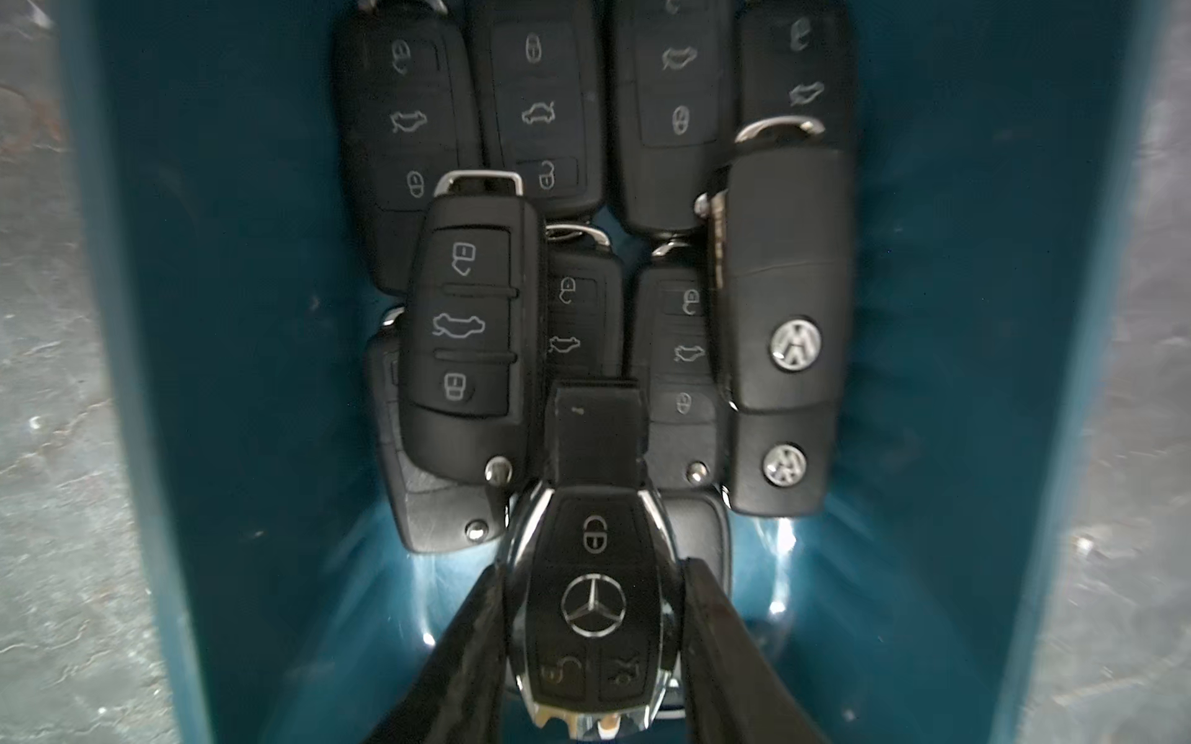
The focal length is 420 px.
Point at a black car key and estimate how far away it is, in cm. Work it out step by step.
Location: (403, 73)
Edge pixels: (341, 152), (480, 139)
Apparent size = sqrt((480 - 341)^2 + (152 - 139)^2) = 140 px
Actual size ≈ 3.5 cm
Distance = focal length * actual size / apparent size = 420 * 3.5 / 140 = 10.5 cm
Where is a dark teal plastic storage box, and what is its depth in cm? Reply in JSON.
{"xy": [891, 595], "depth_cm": 11.5}
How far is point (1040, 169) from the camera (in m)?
0.078
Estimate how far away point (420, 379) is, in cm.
9.6
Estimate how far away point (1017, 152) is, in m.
0.082
